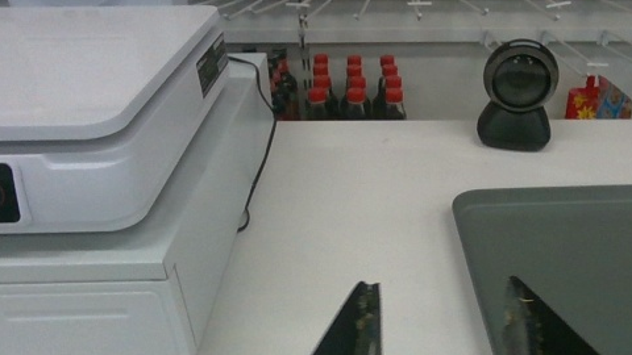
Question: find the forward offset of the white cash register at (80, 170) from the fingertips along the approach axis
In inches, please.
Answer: about 7.4 inches

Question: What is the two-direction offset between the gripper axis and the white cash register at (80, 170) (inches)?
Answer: left: 7.2 inches / down: 3.1 inches

